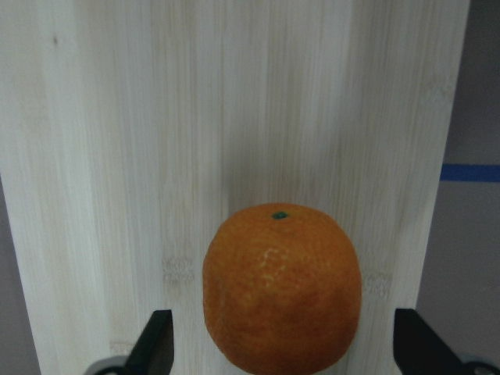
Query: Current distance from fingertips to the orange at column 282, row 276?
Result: 4.1cm
